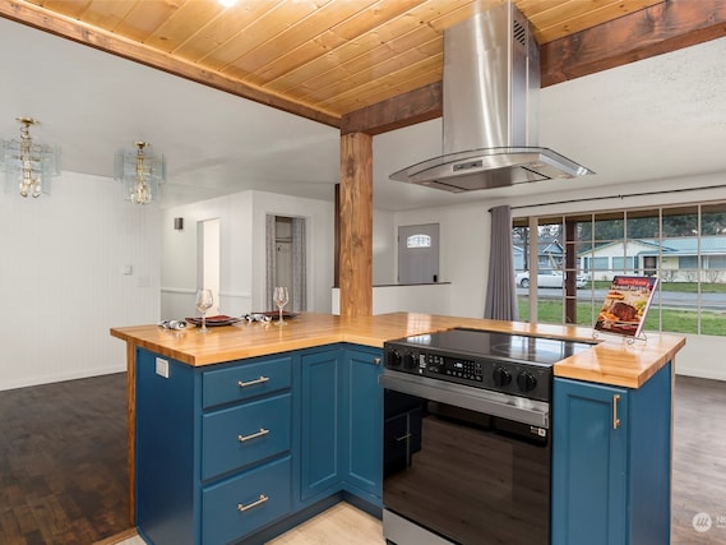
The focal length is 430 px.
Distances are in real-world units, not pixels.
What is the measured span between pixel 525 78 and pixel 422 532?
2.09 m

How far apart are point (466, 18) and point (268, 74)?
1.18 meters

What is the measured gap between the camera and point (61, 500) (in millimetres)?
2350

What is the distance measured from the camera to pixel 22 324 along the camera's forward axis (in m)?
4.63

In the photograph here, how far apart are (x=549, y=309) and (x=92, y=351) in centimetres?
598

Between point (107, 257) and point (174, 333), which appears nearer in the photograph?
point (174, 333)

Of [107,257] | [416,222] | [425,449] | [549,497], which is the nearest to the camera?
[549,497]

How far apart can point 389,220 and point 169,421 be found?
22.2ft

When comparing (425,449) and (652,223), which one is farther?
(652,223)

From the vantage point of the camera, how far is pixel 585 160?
13.9ft

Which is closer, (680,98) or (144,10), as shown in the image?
(144,10)

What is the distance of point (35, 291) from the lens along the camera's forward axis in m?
4.69

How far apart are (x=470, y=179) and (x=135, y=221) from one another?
456cm

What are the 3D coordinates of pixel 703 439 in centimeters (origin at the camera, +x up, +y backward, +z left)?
(-123, -307, -251)

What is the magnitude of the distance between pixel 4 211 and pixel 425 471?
4953mm

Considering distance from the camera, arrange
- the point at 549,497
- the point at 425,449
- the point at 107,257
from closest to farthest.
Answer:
the point at 549,497 < the point at 425,449 < the point at 107,257

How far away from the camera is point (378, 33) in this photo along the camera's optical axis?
2055mm

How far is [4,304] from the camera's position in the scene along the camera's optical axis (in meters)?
4.53

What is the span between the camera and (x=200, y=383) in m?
1.67

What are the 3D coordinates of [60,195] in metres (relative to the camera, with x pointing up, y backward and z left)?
(0.84, -4.83, 3.30)

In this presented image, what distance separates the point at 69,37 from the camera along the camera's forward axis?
1.99 meters

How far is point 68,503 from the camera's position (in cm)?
232

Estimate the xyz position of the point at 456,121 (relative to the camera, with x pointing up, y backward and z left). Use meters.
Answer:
(0.75, -2.12, -0.46)
